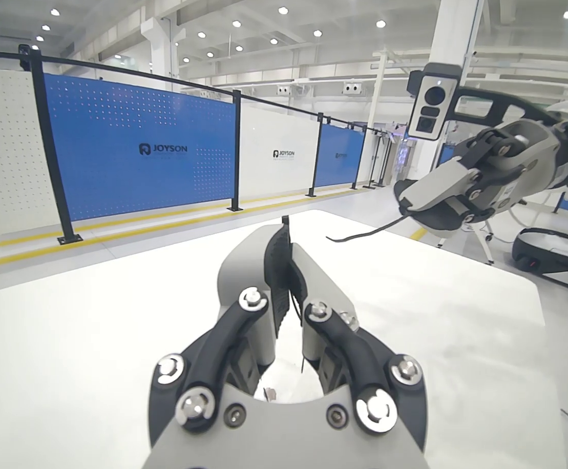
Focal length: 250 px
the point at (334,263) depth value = 0.46 m
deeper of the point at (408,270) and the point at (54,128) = The point at (54,128)
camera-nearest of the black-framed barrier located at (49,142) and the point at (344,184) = The black-framed barrier located at (49,142)
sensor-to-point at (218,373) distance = 0.07 m
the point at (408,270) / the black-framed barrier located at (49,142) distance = 2.10 m
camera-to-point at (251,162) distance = 2.85 m
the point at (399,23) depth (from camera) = 4.10 m
